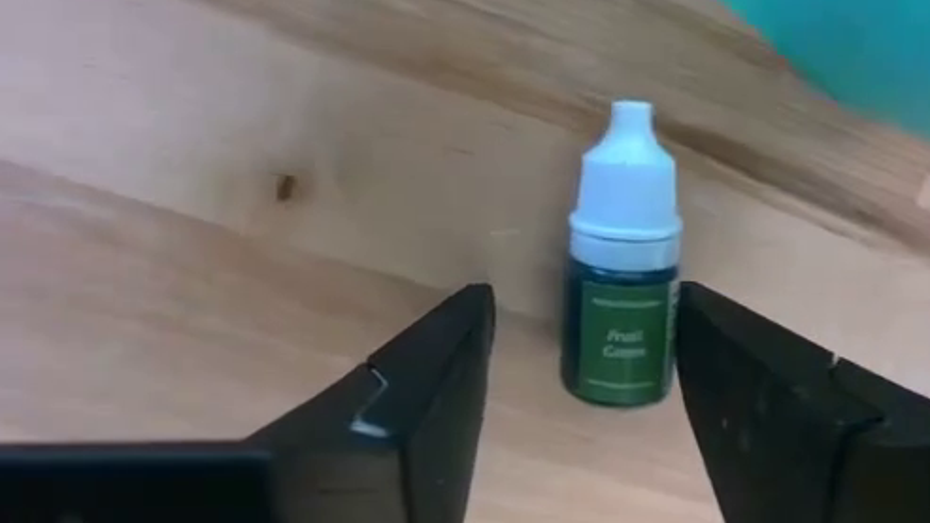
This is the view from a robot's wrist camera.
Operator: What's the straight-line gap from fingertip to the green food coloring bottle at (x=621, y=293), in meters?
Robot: 0.018m
